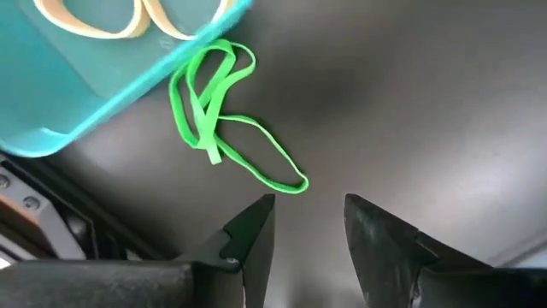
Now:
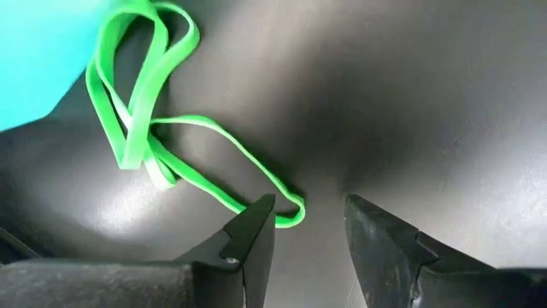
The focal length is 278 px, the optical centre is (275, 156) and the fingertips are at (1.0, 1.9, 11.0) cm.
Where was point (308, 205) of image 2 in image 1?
[311, 179]
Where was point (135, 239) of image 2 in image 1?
[187, 202]
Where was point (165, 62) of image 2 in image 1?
[227, 81]
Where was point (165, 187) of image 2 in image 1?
[216, 162]
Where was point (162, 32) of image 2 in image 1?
[231, 63]
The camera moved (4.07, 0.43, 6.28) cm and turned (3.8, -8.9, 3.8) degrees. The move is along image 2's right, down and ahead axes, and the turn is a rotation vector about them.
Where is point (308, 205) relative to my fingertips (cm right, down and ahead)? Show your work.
Match in image 1: (311, 179)
Lens distortion: small
Without the rotation = (311, 179) rotated by (-3.8, 8.9, -3.8) degrees = (359, 195)
Disparity in x = 359 − 308 = 51 px
Pixels from centre = 359 − 275 = 84 px
Depth = (focal length × move right − pixels from centre × move ahead) ÷ disparity = (278 × 4.07 − 84 × 6.28) ÷ 51 = (1131.46 − 527.52) ÷ 51 = 603.94 ÷ 51 = 11.8 cm
Right of the camera = (x − centre x) × depth ÷ focal length = (308 − 275) × 11.8 ÷ 278 = 1.4 cm
Down from the camera = (y − centre y) × depth ÷ focal length = (205 − 156) × 11.8 ÷ 278 = 2.1 cm
Offset = (right, down, depth) − fingertips = (1.4, 2.1, 11.8) − (1.0, 1.9, 11.0) = (0.4, 0.2, 0.8) cm
Would closing now pinch that exact spot? maybe
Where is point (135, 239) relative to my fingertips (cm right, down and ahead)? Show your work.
Match in image 1: (187, 202)
Lens distortion: small
Without the rotation = (187, 202) rotated by (-3.8, 8.9, -3.8) degrees = (235, 223)
Disparity in x = 235 − 135 = 100 px
Pixels from centre = 235 − 275 = -40 px
Depth = (focal length × move right − pixels from centre × move ahead) ÷ disparity = (278 × 4.07 − (-40) × 6.28) ÷ 100 = (1131.46 − (-251.2)) ÷ 100 = 1382.66 ÷ 100 = 13.8 cm
Right of the camera ≈ -7.1 cm
Down from the camera ≈ 4.2 cm
Offset = (right, down, depth) − fingertips = (-7.1, 4.2, 13.8) − (1.0, 1.9, 11.0) = (-8.1, 2.3, 2.8) cm
Would closing now pinch that exact spot? no
